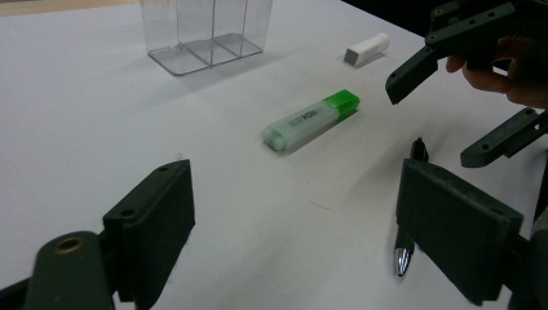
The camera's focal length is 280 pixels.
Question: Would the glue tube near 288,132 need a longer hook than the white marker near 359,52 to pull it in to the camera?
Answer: no

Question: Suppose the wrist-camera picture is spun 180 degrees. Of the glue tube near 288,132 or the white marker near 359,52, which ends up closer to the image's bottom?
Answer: the white marker

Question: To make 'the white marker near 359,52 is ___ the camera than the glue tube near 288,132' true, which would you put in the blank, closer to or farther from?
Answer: farther from

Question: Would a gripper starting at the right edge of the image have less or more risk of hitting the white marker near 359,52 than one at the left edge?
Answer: more

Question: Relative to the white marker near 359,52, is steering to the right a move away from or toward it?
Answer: toward

